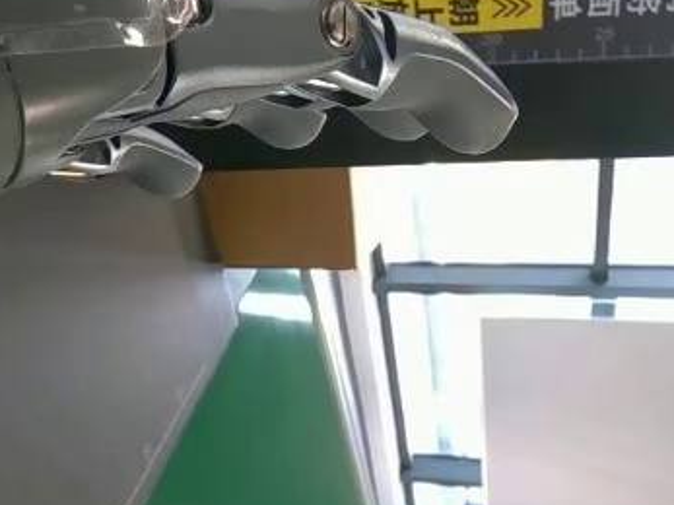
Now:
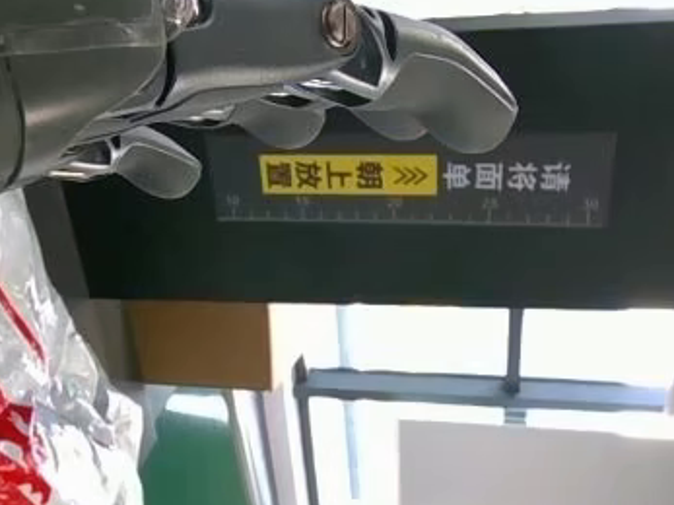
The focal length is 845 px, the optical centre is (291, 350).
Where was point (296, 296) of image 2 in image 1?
[379, 158]
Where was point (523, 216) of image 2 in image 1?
[644, 47]
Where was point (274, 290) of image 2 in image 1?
[356, 153]
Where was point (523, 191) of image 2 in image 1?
[645, 15]
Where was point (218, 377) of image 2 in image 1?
[297, 258]
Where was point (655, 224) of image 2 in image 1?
out of view
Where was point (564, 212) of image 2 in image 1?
out of view
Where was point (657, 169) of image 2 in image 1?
out of view
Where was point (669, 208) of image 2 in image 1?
out of view
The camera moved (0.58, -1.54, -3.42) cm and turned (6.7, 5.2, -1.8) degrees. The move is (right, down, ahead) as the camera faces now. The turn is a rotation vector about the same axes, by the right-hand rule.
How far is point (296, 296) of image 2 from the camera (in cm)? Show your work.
Same point in image 1: (379, 158)
Lens distortion: small
With the camera's turn undone = (379, 158) rotated by (-6.7, -5.2, 1.8) degrees = (305, 262)
Disparity in y = 262 - 296 = -34 px
Pixels from centre = 262 - 350 = -88 px
Depth = (focal length * move down - pixels from centre * move ahead) / disparity = (845 * (-1.54) - (-88) * (-3.42)) / (-34) = (-1301.3 - 300.96) / (-34) = -1602.26 / (-34) = 47.1 cm
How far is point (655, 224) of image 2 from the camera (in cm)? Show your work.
Same point in image 1: out of view, so can't triangulate
Depth ≈ 40.1 cm
